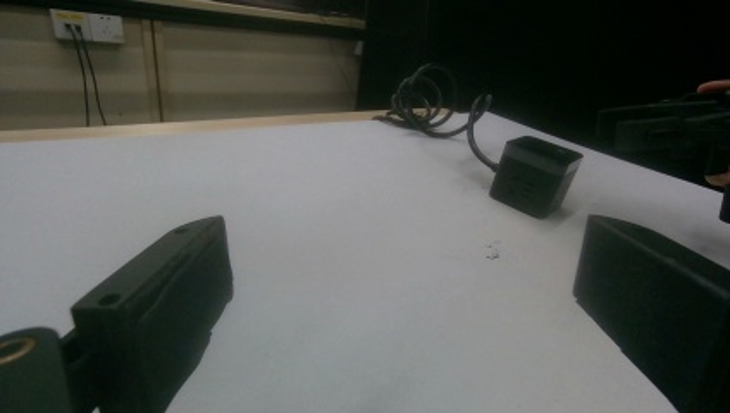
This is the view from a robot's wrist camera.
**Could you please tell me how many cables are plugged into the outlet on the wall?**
There are two cables plugged into the wall outlet.

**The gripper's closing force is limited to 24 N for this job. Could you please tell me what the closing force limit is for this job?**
It is 24 N.

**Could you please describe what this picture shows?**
A white tabletop is seen between two dark gripper fingers, with a black cube-shaped device and its coiled cable towards the back and a wall behind.

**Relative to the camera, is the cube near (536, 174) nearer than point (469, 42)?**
yes

